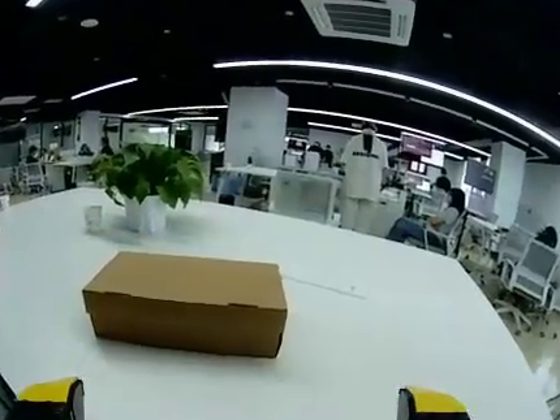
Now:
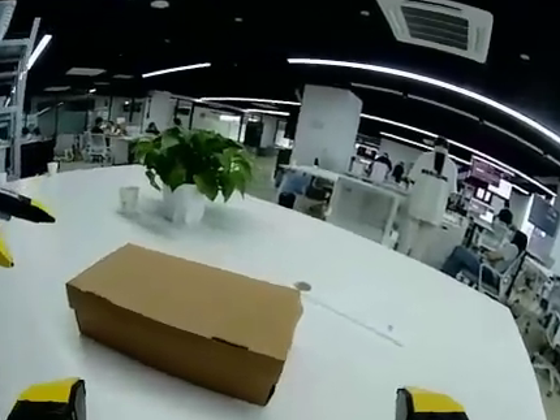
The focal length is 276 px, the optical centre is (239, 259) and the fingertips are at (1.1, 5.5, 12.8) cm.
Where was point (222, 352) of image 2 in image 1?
[235, 315]
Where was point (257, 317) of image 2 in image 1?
[253, 286]
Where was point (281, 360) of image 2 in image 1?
[285, 311]
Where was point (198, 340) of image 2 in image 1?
[212, 310]
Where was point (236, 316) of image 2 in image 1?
[237, 287]
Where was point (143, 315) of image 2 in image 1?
[162, 299]
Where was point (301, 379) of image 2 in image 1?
[296, 335]
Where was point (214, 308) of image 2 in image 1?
[217, 285]
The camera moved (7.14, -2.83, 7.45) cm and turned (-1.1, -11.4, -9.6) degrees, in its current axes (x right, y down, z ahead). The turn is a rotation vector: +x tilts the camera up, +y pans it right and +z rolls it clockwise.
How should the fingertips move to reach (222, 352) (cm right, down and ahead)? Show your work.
In image 1: (235, 315)
Lens distortion: small
Corrected for the turn = (235, 315) rotated by (1.1, 11.4, 9.6) degrees = (281, 313)
Shift in x = 281 - 222 = 59 px
Pixels from centre = 281 - 239 = 42 px
Depth = (focal length * move right - pixels from centre * move ahead) / shift = (276 * 7.14 - 42 * 7.45) / 59 = (1970.64 - 312.9) / 59 = 1657.74 / 59 = 28.1 cm
Right of the camera ~ -1.9 cm
Down from the camera ~ 9.9 cm
From the fingertips = (right, down, depth) - fingertips = (-1.9, 9.9, 28.1) - (1.1, 5.5, 12.8) = (-3.0, 4.4, 15.3) cm
Between the fingers? no
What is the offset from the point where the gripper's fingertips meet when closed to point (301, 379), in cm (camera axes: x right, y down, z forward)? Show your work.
In image 1: (296, 335)
Lens distortion: too large to triangulate
Depth by eye ~ 35.4 cm
Right of the camera ~ 8.6 cm
Down from the camera ~ 16.8 cm
From the fingertips = (right, down, depth) - fingertips = (8.6, 16.8, 35.4) - (1.1, 5.5, 12.8) = (7.5, 11.3, 22.6) cm
Between the fingers? no
